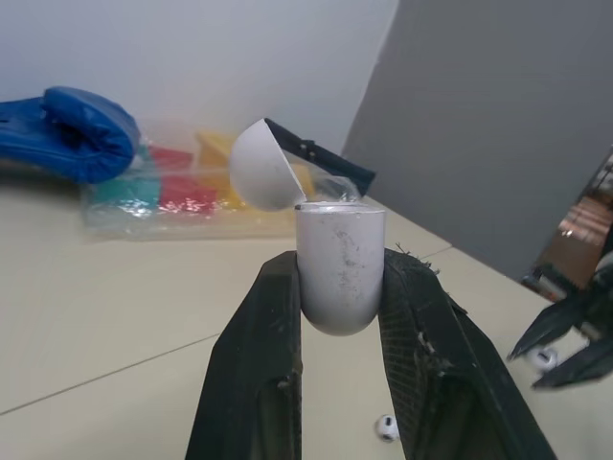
Between the case at pixel (337, 268) and the spot at pixel (345, 31), the distance is 0.876 meters.
Straight-line distance, the spot at pixel (102, 379) to the spot at pixel (391, 361): 0.235 meters.
The distance from the camera to the spot at pixel (34, 400) is 0.219 meters.
Between the spot at pixel (345, 31) and the case at pixel (337, 268), the lens is nearest to the case at pixel (337, 268).
The spot at pixel (344, 70) has a depth from the camera of 0.886 meters.
For the spot at pixel (102, 379) versus the spot at pixel (391, 361), closer to the camera is the spot at pixel (391, 361).
Relative to the camera, the spot at pixel (453, 371) sits at a depth of 0.059 meters.
